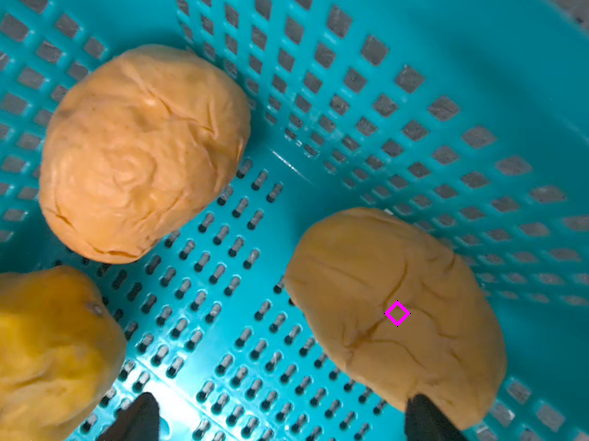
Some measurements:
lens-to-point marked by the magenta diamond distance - 11.2 centimeters
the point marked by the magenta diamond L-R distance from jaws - right 3.4 centimeters
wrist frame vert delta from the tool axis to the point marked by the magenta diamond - up 1.0 centimeters
